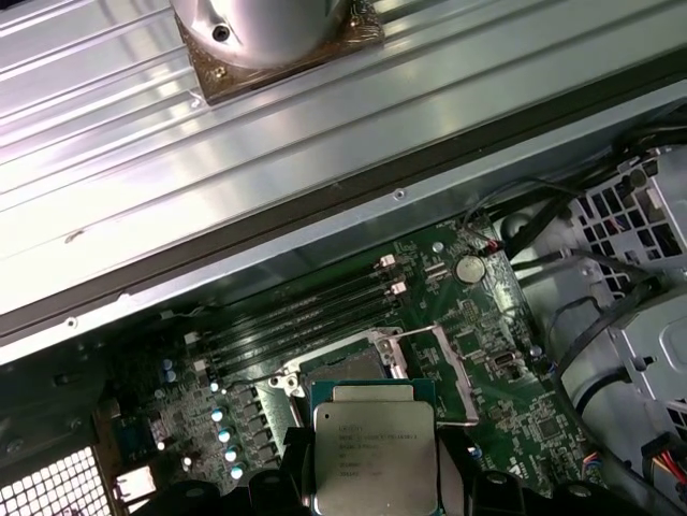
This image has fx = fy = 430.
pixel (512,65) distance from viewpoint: 33.6 cm.
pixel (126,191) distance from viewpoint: 33.8 cm.
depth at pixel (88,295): 16.6 cm.
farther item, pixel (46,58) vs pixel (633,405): Pixel (46,58).
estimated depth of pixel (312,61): 33.7 cm.
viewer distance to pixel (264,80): 33.9 cm.
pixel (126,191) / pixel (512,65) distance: 32.5 cm.
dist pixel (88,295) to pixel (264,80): 23.9 cm.
